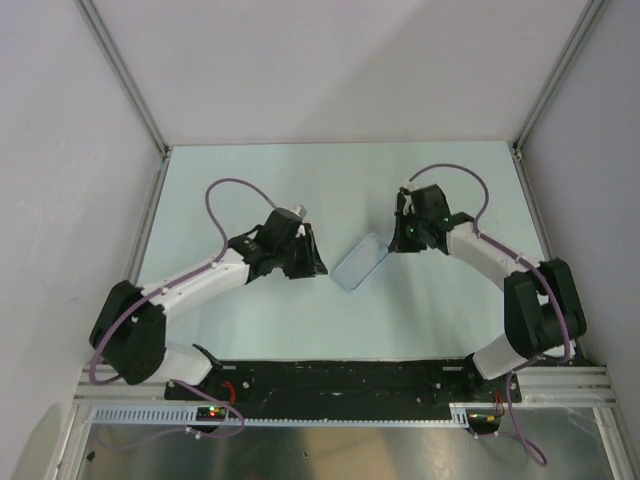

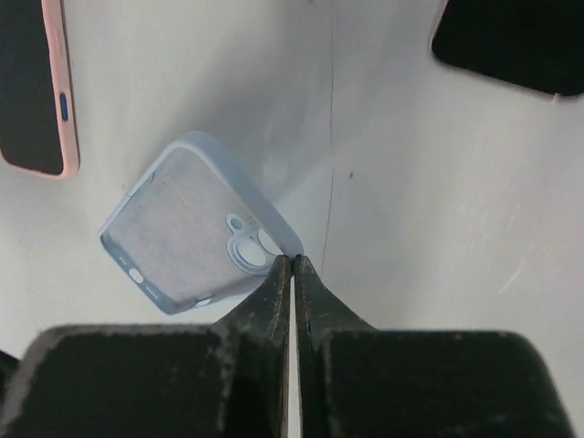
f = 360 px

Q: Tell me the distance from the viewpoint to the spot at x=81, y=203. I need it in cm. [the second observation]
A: 28.7 cm.
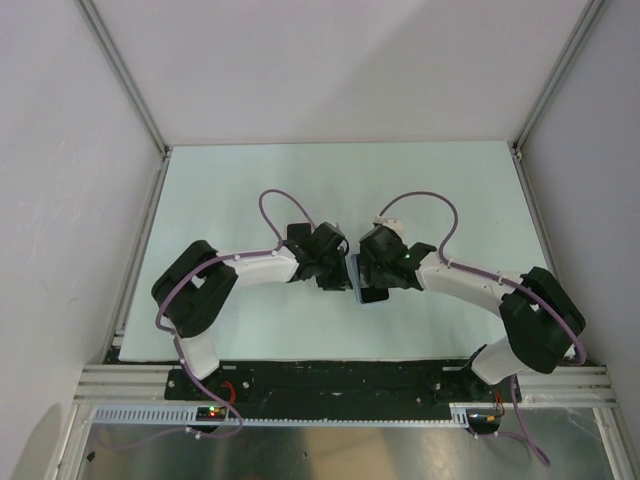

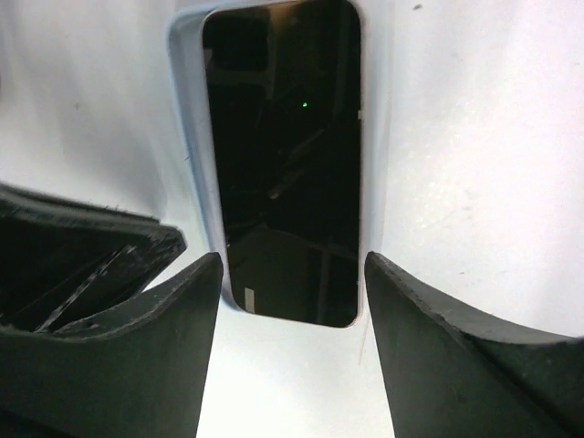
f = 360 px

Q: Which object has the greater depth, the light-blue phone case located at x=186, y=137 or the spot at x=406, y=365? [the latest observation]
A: The light-blue phone case located at x=186, y=137.
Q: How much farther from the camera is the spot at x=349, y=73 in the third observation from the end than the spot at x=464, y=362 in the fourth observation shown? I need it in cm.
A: 12.7 cm.
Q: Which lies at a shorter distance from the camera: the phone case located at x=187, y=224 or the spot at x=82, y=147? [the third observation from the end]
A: The phone case located at x=187, y=224.
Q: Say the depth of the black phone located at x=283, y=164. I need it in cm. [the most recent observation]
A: 18.0 cm.
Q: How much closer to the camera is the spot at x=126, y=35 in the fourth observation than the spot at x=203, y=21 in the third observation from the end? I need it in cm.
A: 3.7 cm.
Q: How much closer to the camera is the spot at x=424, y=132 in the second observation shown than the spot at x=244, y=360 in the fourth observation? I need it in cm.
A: 4.0 cm.
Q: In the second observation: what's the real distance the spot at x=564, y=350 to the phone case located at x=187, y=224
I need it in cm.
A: 21.3 cm.
